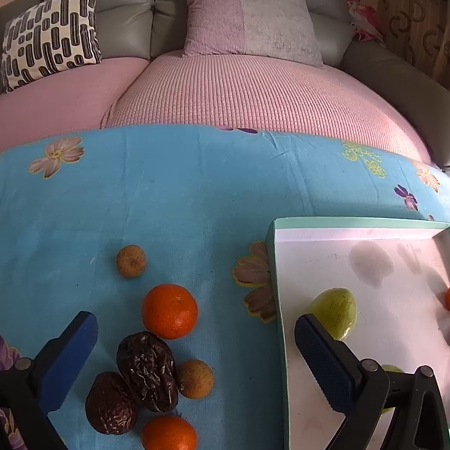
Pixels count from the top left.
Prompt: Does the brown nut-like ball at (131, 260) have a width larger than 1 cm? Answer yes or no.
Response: Yes.

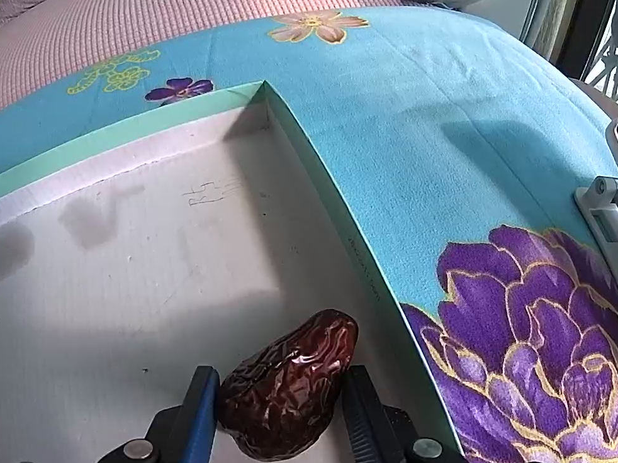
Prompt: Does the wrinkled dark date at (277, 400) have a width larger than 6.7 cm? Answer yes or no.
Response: No.

